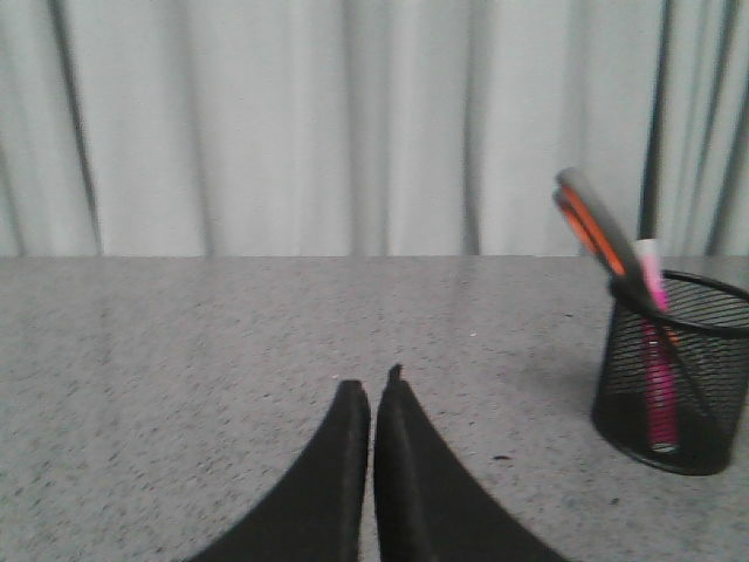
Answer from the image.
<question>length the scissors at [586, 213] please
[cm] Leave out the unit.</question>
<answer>9.0</answer>
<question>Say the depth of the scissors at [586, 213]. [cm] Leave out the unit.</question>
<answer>31.0</answer>
